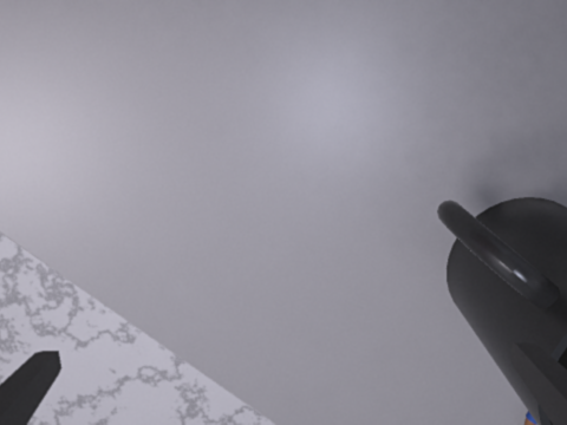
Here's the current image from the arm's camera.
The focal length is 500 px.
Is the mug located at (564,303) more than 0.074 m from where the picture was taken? yep
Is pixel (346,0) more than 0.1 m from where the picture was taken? yep
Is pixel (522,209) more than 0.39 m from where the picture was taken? nope
